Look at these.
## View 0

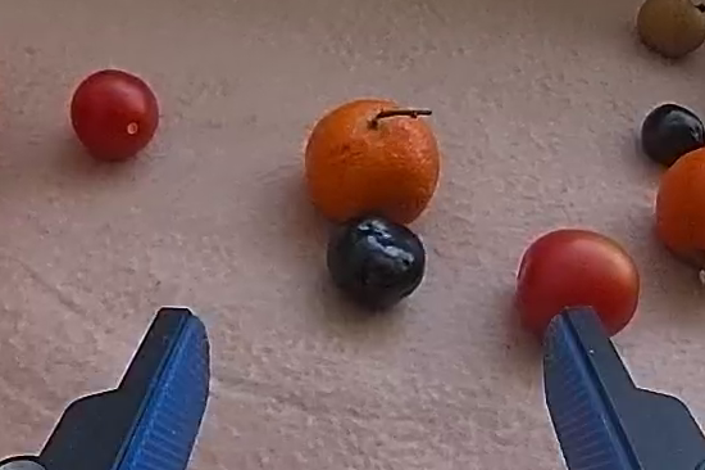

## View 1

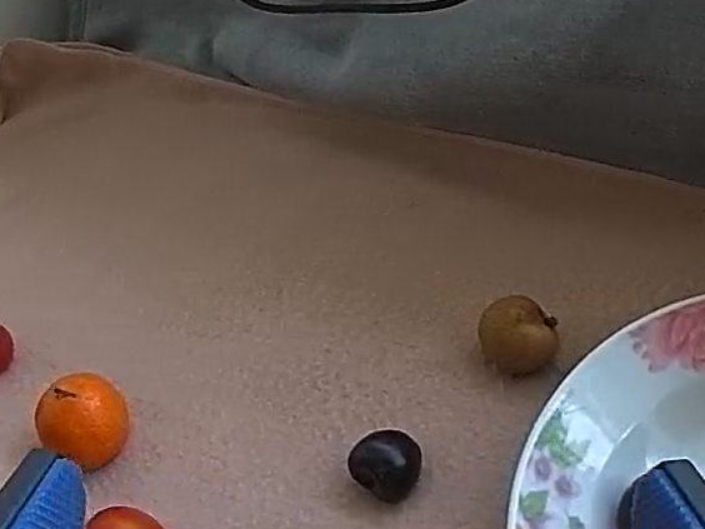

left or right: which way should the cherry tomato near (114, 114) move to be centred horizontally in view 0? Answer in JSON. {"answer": "right"}
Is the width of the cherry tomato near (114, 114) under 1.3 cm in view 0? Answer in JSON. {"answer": false}
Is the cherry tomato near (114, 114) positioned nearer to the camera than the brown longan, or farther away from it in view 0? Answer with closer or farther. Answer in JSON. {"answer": "closer"}
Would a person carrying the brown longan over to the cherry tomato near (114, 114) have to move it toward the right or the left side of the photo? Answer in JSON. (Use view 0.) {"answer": "left"}
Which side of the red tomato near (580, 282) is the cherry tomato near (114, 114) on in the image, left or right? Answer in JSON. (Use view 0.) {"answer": "left"}
